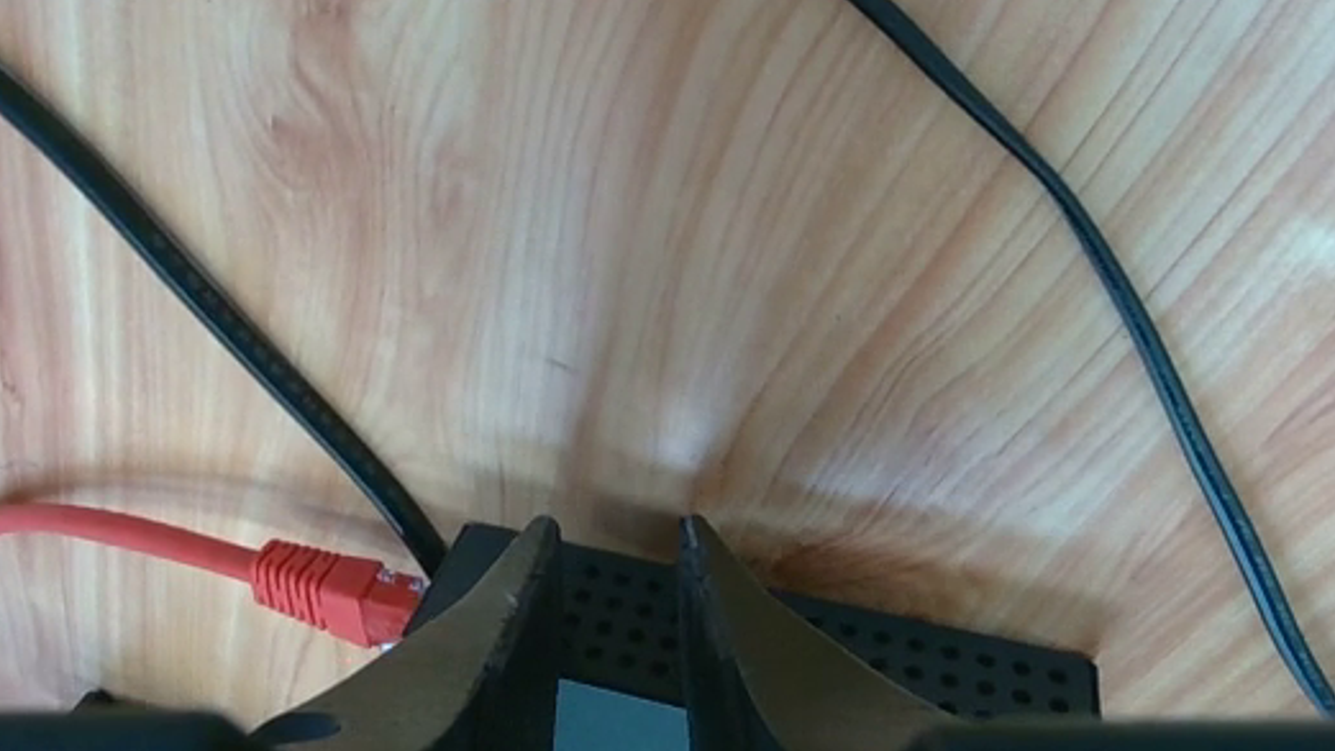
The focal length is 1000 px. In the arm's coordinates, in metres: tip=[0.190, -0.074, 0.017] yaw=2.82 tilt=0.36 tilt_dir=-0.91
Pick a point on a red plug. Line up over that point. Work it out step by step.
Red plug: pixel (362, 603)
Spot straight below the gripper: (631, 516)
Gap right in the picture: about -0.042 m
Gap up in the picture: about -0.018 m
Picture right, in the arm's axes = (cos(yaw), sin(yaw)) = (cos(2.82), sin(2.82)) = (-0.949, 0.316)
Picture up, in the arm's axes = (-sin(yaw), cos(yaw)) = (-0.316, -0.949)
Move = gap right * picture right + gap up * picture up = -0.042 * (-0.949, 0.316) + (-0.018) * (-0.316, -0.949) = (0.046, 0.004) m
Goal = tip + move = (0.190, -0.074) + (0.046, 0.004) = (0.236, -0.070) m
Length of the move = sqrt(0.046^2 + 0.004^2) = 0.046 m
Lined up before moving (within 0.02 m)? 0.046 >= 0.02, so no
